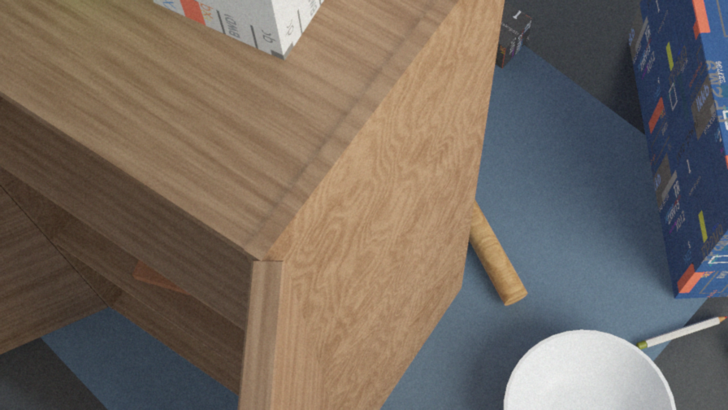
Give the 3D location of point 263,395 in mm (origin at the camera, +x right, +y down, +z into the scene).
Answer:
(-39, 75, 388)

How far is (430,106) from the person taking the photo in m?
0.513

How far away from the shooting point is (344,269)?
536mm

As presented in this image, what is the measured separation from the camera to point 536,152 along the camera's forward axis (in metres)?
1.014

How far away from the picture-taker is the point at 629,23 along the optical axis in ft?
3.524

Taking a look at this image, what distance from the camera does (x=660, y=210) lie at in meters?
0.977

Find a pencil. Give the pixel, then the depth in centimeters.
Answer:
(679, 332), 92.5 centimeters

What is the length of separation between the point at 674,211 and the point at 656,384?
6.43 inches

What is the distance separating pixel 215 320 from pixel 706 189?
42.1 cm

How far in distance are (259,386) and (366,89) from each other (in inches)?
5.51

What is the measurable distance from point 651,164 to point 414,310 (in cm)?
34.5

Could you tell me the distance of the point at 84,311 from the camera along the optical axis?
0.946m

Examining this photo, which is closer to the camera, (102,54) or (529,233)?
(102,54)

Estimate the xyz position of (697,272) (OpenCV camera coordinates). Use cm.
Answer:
(29.5, 6.0, 87.8)

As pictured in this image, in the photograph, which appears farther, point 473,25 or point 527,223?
point 527,223

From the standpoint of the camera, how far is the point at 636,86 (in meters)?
1.042

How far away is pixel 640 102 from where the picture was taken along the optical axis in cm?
102.8

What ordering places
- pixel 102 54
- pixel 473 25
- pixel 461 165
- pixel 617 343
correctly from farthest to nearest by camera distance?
pixel 617 343
pixel 461 165
pixel 473 25
pixel 102 54
